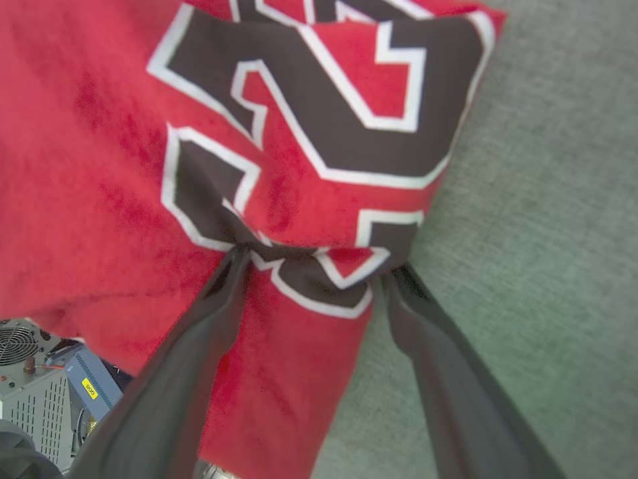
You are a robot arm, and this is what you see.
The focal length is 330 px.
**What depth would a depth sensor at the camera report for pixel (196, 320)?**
7.6 cm

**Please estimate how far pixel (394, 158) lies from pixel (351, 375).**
7.5 cm

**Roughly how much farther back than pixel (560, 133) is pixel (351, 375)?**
3.5 cm

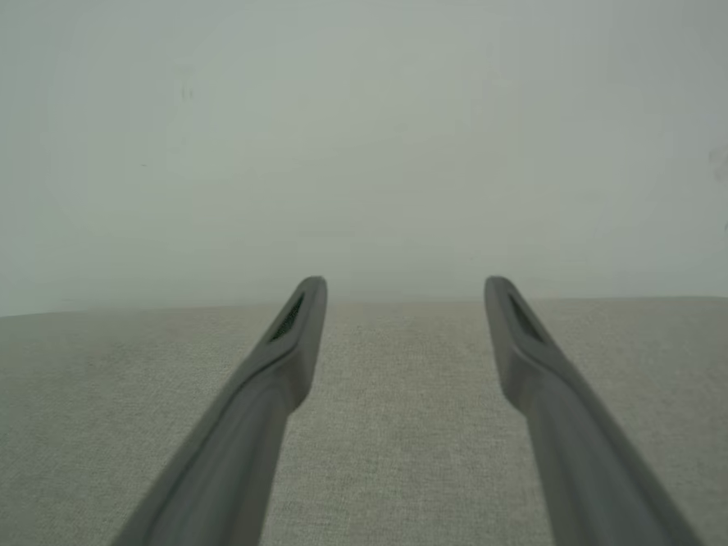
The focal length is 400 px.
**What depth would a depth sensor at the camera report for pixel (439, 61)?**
48.7 cm

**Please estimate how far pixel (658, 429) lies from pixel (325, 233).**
47.8 cm

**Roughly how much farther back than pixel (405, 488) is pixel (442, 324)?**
16.3 cm

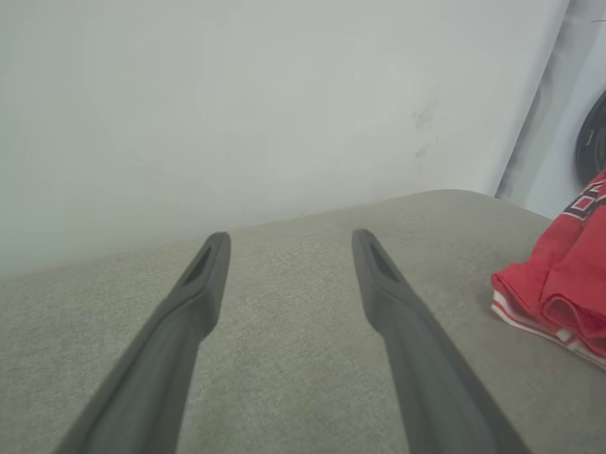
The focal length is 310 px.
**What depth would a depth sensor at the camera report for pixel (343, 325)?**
23.7 cm

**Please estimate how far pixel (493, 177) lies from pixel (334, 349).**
103.9 cm

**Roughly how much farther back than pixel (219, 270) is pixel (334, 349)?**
12.4 cm

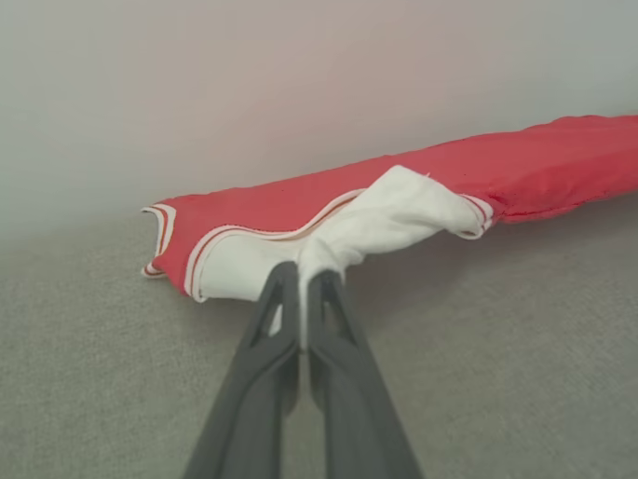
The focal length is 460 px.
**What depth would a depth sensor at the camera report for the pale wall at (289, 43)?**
45.4 cm

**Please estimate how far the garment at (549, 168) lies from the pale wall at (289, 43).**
29.8 cm

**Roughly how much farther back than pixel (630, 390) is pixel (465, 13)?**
29.9 cm

